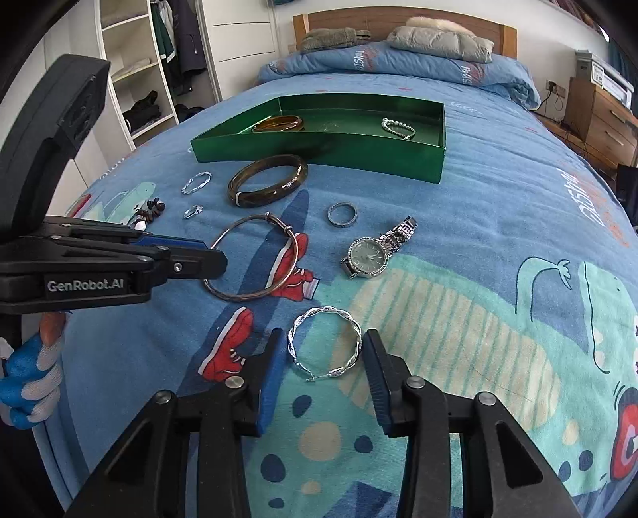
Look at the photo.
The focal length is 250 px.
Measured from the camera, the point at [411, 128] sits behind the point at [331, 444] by 17.9 cm.
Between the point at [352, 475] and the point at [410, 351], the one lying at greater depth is the point at [410, 351].
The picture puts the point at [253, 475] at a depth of 8.0 cm.
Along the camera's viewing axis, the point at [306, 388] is 10.4 cm out.
